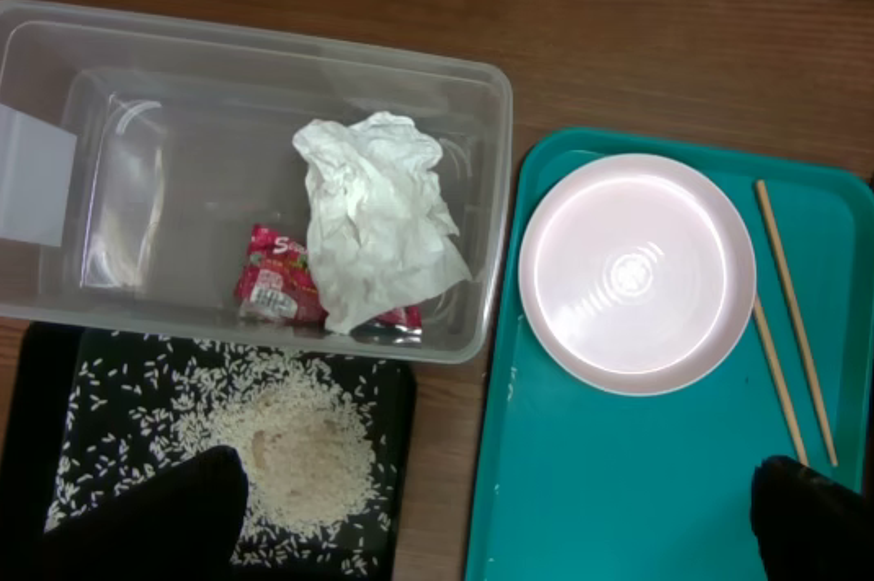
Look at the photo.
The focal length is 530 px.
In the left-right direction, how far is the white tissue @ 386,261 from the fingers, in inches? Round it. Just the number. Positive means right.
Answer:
-3
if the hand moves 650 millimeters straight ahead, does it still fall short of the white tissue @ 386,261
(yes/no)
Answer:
no
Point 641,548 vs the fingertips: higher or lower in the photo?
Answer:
lower
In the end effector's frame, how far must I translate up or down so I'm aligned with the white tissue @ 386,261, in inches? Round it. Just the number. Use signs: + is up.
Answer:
-3
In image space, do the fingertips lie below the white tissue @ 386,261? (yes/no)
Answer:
yes
